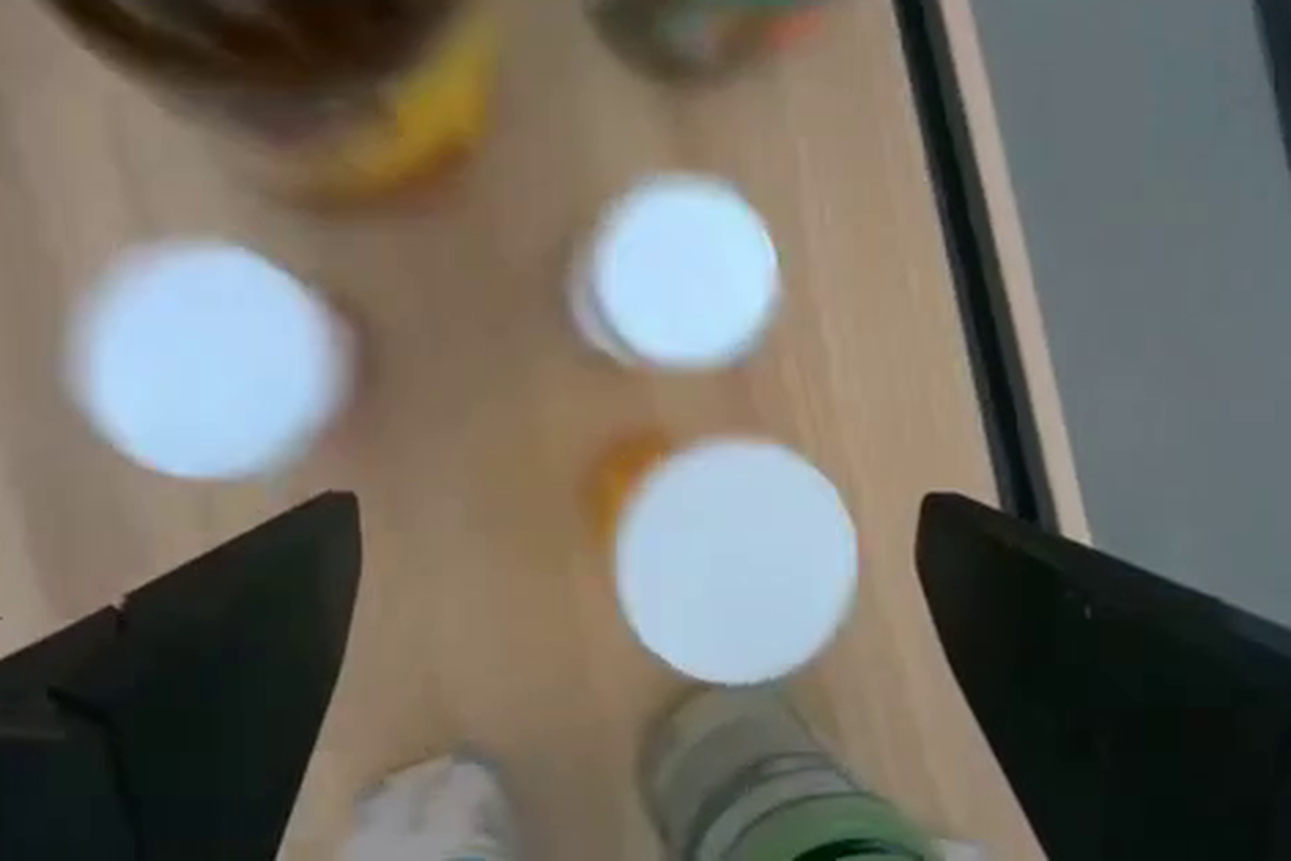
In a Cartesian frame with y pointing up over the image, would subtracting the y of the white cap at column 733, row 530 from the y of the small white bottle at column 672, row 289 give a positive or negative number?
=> positive
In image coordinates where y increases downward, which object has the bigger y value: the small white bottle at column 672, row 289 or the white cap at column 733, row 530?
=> the white cap
